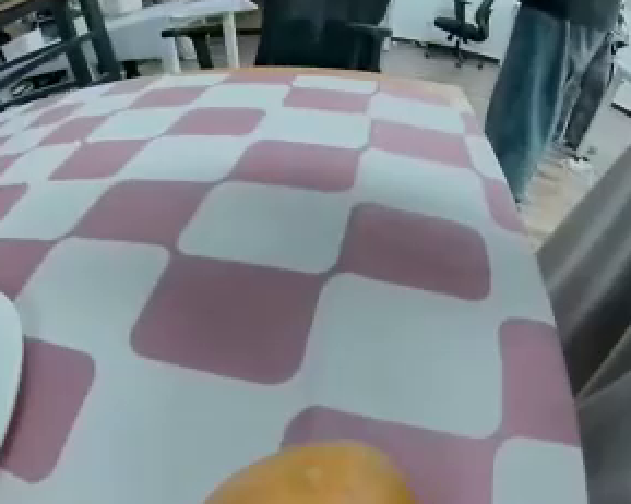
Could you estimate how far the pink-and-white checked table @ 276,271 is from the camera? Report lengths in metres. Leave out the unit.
0.172
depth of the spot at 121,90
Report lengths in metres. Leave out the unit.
0.420
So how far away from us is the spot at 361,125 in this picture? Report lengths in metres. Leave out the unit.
0.303
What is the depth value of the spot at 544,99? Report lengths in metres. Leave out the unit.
1.032
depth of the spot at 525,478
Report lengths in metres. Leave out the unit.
0.096
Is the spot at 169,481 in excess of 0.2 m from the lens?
No.
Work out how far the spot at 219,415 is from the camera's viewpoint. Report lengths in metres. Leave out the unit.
0.115
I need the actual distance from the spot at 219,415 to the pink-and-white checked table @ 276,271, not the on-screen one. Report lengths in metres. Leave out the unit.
0.080
